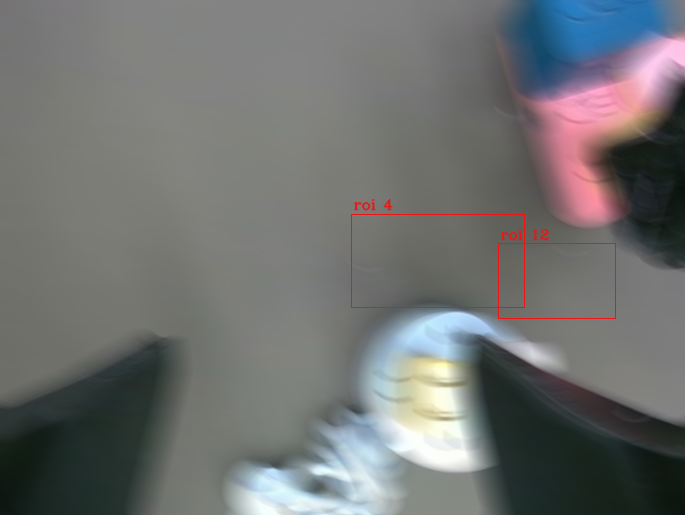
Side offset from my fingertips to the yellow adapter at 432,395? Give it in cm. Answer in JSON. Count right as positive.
{"right_cm": 6}

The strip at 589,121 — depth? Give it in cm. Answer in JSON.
{"result_cm": 33}

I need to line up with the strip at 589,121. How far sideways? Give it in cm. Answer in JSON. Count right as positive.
{"right_cm": 18}

